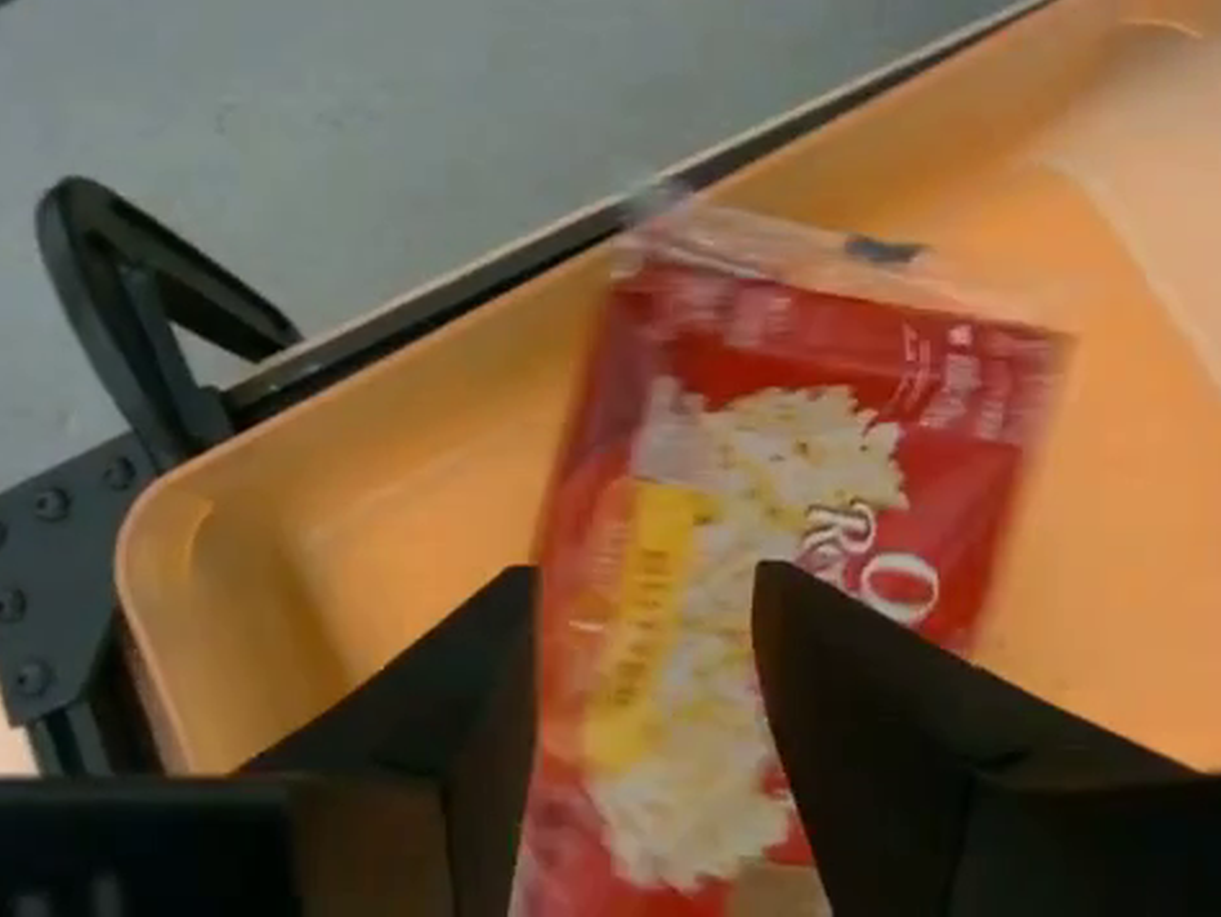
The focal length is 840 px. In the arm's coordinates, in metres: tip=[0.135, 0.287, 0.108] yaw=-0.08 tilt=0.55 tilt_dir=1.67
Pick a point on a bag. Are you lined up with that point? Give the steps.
Bag: at (738, 480)
Going straight down, the gripper lands at: (660, 612)
Offset right in the image: about 0.015 m
Offset up in the image: about 0.025 m
Image right, in the arm's axes = (cos(yaw), sin(yaw)) = (cos(-0.08), sin(-0.08)) = (0.997, -0.080)
Image up, in the arm's axes = (-sin(yaw), cos(yaw)) = (0.080, 0.997)
Move = offset right * image right + offset up * image up = 0.015 * (0.997, -0.080) + 0.025 * (0.080, 0.997) = (0.017, 0.024) m
Target = tip + move = (0.135, 0.287) + (0.017, 0.024) = (0.152, 0.311) m
Distance to move = sqrt(0.017^2 + 0.024^2) = 0.029 m
Lined up (within 0.02 m)? 0.029 >= 0.02, so no
